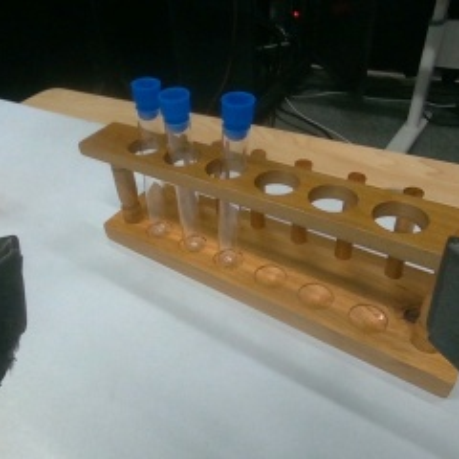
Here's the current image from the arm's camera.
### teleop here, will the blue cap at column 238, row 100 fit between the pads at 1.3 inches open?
yes

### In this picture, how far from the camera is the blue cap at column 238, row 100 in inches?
8

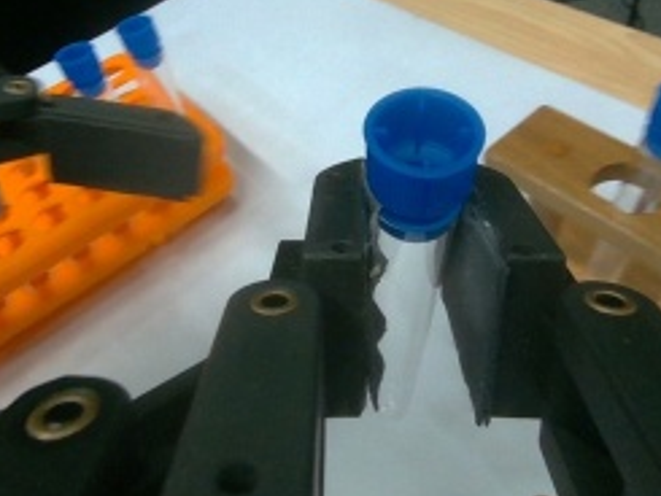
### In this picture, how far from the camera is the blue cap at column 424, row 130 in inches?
3

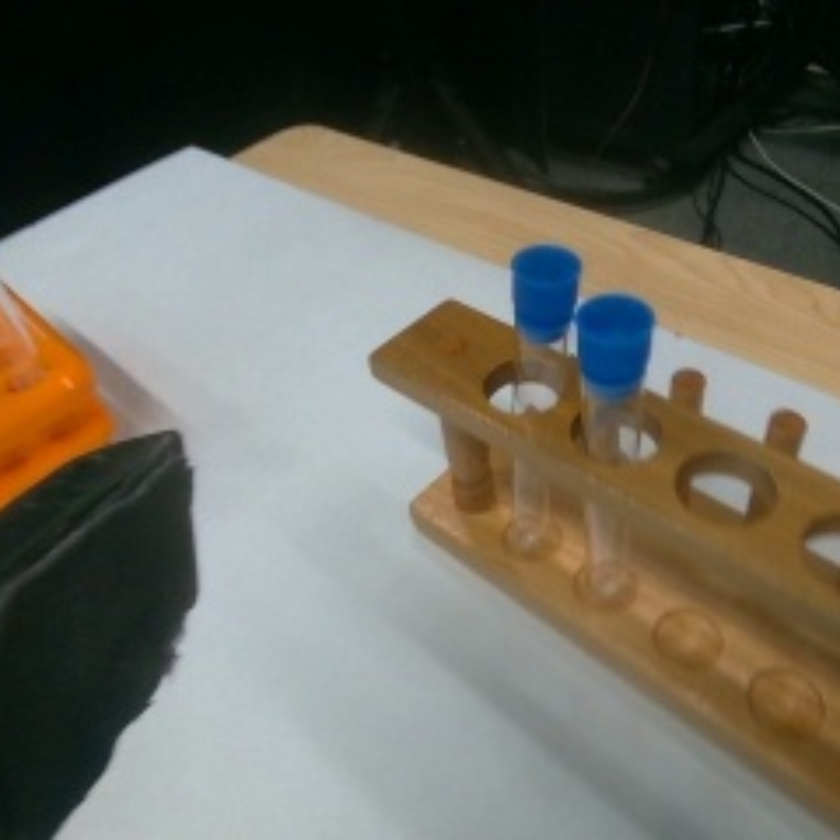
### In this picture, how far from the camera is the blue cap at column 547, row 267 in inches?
7

